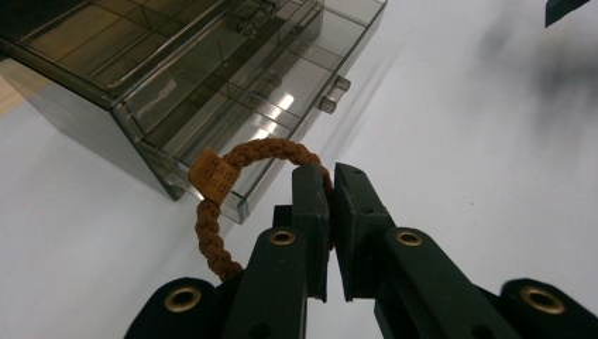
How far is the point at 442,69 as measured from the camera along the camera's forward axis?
317 mm

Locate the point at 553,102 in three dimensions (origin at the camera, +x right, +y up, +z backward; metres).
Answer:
(0.253, 0.067, -0.302)

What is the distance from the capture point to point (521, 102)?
30.0 centimetres

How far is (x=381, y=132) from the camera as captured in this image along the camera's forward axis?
0.28 metres

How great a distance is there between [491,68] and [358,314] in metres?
0.29

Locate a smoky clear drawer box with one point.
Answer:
(212,85)

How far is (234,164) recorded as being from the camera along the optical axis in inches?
3.93

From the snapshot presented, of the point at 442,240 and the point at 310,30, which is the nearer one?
the point at 442,240

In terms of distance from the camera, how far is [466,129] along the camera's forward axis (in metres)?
0.28

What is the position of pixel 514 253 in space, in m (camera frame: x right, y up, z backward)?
(0.160, -0.062, -0.226)

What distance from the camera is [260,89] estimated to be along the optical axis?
0.27m

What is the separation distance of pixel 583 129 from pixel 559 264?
0.484ft

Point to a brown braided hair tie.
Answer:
(212, 212)

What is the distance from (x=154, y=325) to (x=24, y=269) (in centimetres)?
22.5

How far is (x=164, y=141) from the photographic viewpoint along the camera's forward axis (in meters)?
0.19

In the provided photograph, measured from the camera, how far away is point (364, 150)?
26.5cm

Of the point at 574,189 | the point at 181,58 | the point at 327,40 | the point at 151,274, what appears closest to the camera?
the point at 181,58

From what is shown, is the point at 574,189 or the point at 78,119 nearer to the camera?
the point at 78,119

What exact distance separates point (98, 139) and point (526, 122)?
360mm
